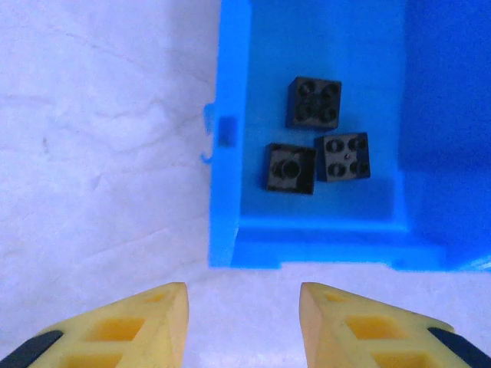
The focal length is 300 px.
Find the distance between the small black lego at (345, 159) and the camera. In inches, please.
8.1
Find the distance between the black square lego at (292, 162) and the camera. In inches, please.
7.8
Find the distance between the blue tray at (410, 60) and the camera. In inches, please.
8.7
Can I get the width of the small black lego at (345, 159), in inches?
1.3
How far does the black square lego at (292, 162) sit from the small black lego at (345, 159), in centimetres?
3.8
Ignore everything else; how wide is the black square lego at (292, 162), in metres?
0.032
